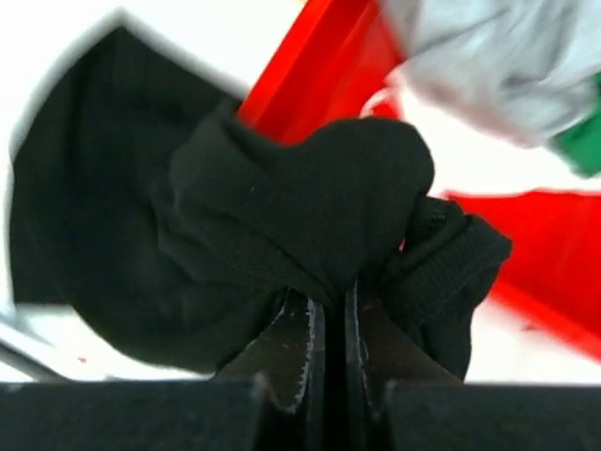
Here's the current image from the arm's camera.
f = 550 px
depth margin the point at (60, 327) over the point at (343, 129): 24cm
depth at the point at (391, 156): 14cm
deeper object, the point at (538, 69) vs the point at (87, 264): the point at (87, 264)
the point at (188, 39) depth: 42cm
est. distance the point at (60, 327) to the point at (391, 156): 32cm
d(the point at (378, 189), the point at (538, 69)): 22cm
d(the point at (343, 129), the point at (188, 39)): 31cm
